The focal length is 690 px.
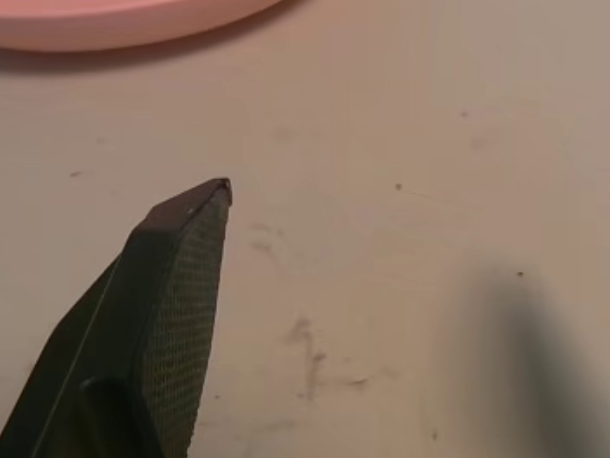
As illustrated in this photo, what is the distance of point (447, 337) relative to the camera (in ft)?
0.514

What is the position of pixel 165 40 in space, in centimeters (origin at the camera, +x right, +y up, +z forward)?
(-4.9, 6.7, 24.3)

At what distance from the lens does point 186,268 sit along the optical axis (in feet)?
0.344

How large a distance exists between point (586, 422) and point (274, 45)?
15.9 cm

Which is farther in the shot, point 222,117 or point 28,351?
point 222,117

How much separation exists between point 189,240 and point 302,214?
0.079 meters

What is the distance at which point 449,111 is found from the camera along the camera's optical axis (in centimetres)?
21.0

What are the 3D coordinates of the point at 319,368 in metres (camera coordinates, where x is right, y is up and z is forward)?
(0.004, -0.030, 0.153)

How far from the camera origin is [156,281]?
3.78 inches

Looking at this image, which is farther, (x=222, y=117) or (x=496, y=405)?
(x=222, y=117)

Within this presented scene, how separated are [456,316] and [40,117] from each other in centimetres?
14.3

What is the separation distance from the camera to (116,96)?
22.4 centimetres

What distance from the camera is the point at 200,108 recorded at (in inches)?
8.57

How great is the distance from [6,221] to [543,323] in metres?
0.140

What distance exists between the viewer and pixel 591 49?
23.0 cm

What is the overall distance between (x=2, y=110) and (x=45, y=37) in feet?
0.088

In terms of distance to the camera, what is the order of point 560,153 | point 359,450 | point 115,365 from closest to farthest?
point 115,365, point 359,450, point 560,153

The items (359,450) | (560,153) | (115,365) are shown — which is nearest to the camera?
(115,365)

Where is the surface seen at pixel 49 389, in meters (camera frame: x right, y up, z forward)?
(-0.029, -0.018, 0.083)

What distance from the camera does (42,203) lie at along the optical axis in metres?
0.192

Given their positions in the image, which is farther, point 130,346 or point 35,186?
point 35,186

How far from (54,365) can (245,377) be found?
7.1 centimetres

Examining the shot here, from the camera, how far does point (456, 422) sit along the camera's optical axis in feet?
0.467
